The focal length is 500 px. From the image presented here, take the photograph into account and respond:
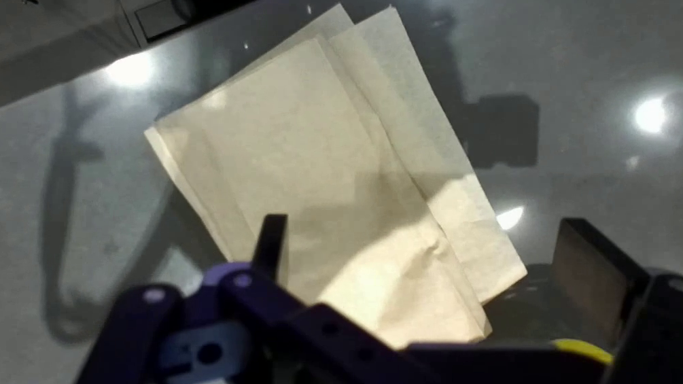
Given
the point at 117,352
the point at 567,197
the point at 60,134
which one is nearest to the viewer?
the point at 117,352

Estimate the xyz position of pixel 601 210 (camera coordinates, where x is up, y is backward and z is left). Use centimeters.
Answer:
(-0.9, -25.9, -13.4)

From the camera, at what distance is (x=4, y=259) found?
0.760ft

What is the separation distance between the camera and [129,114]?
0.23 metres

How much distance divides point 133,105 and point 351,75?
0.10 metres

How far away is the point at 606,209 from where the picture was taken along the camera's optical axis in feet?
0.85

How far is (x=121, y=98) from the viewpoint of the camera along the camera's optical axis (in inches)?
9.10

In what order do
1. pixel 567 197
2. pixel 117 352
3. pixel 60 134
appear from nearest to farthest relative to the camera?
pixel 117 352 → pixel 60 134 → pixel 567 197

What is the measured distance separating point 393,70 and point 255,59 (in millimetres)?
66

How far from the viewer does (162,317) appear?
99 mm

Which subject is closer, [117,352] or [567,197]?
[117,352]

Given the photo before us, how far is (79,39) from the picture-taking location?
1.02m

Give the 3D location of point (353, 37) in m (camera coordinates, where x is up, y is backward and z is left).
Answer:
(0.073, -0.235, -0.006)

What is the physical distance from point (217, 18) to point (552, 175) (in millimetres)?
183

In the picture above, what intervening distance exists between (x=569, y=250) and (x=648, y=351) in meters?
0.07

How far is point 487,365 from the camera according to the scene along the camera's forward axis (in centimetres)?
9.2

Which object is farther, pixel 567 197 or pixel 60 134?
pixel 567 197

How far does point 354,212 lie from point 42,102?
0.504 ft

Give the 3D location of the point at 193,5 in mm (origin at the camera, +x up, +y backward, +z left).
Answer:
(389, -1028, 309)

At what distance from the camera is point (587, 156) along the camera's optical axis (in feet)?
0.84

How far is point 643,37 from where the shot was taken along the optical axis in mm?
252

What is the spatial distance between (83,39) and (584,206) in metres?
1.06

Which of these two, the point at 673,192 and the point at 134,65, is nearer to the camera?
the point at 134,65
